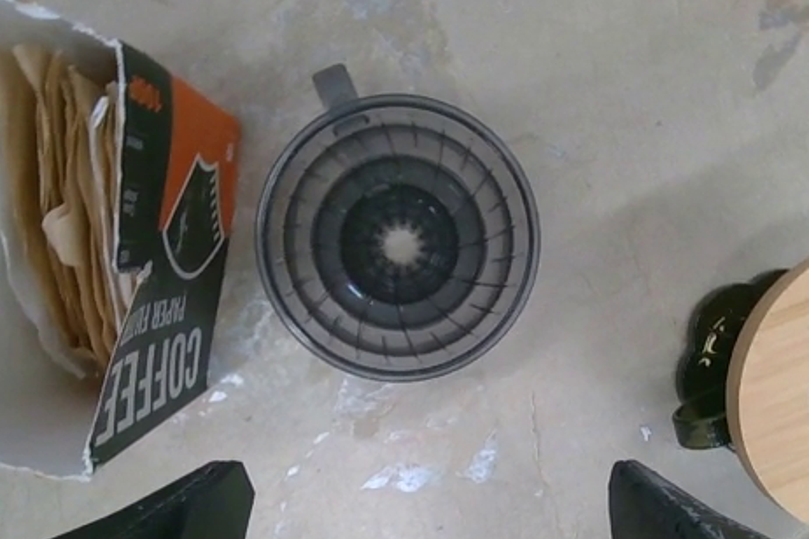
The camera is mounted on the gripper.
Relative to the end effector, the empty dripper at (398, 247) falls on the left.
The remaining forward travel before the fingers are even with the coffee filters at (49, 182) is 108 millimeters.
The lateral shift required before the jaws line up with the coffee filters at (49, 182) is 123 millimeters left.
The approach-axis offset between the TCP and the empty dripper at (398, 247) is 186 millimeters.
